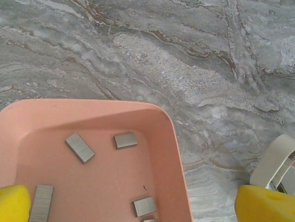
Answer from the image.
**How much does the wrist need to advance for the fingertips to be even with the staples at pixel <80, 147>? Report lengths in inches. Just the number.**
3.7

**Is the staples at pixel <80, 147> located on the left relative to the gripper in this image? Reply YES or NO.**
YES

